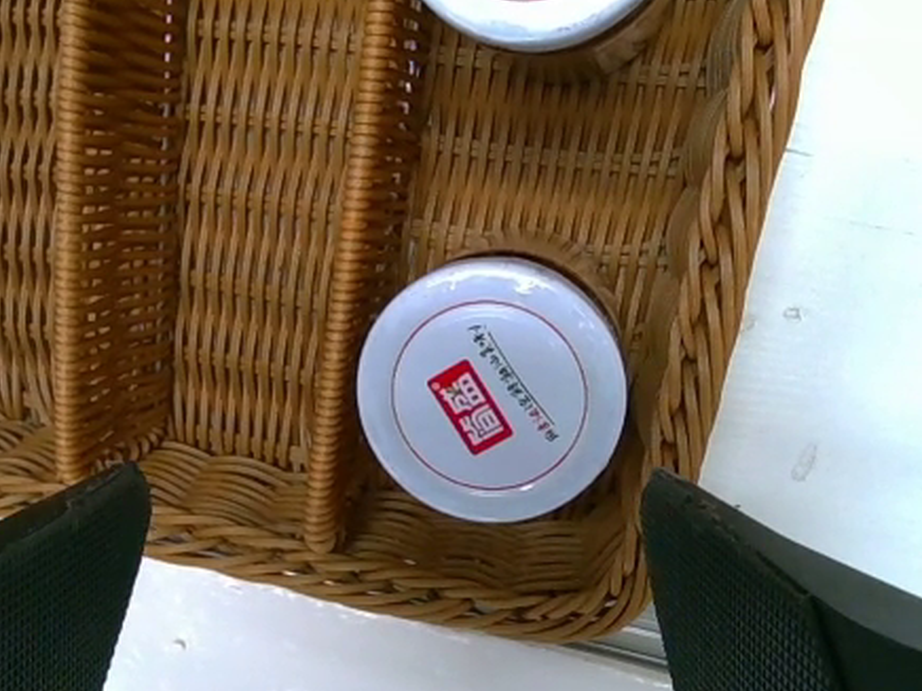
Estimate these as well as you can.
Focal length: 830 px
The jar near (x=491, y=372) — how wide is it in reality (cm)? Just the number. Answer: 6.0
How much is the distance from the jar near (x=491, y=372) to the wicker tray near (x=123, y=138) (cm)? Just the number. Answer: 15.1
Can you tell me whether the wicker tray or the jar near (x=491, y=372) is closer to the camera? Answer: jar
